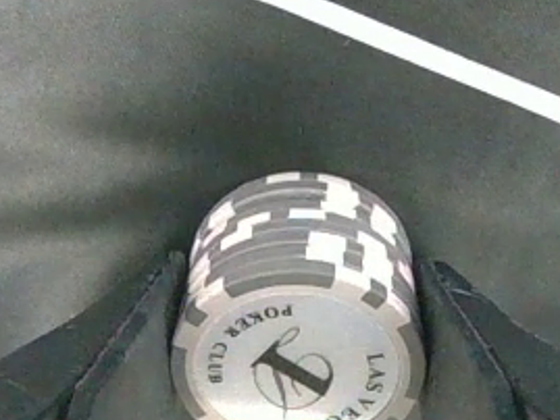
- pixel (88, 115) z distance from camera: 13.6 centimeters.
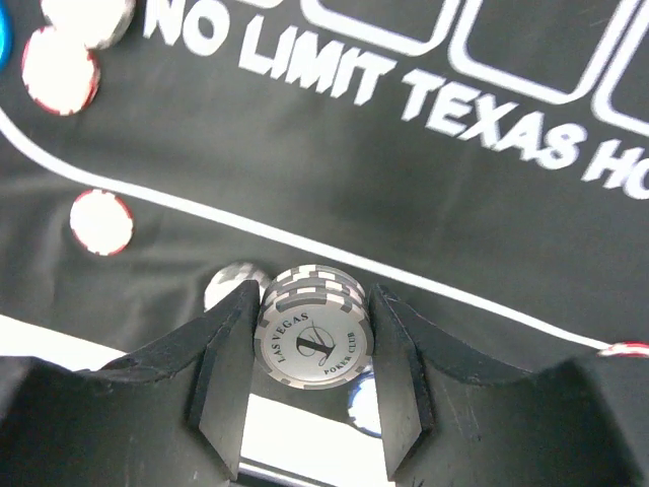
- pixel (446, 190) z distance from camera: 22.6 centimeters.
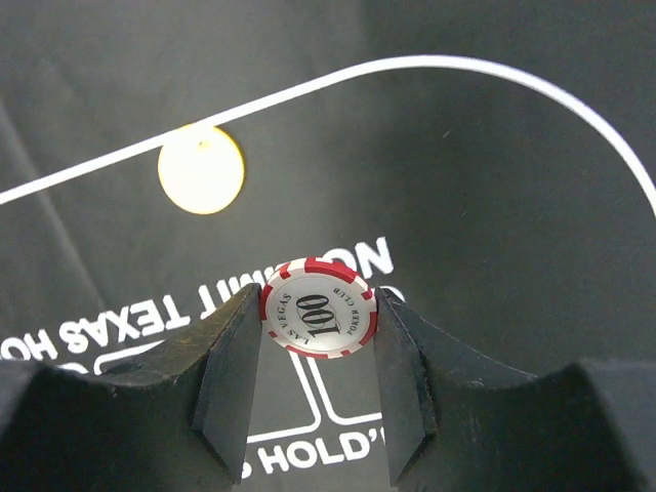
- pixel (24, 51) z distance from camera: 22.5 centimeters.
